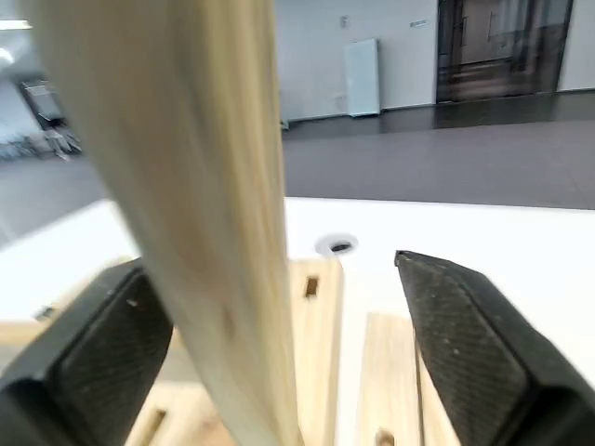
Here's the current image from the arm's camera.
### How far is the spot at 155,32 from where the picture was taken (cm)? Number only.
4.0

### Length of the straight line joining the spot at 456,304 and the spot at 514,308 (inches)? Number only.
0.4

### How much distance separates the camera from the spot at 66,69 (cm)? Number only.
4.2

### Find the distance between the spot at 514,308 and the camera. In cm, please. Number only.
6.0

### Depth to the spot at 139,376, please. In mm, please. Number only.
68

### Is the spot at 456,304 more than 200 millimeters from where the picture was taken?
No

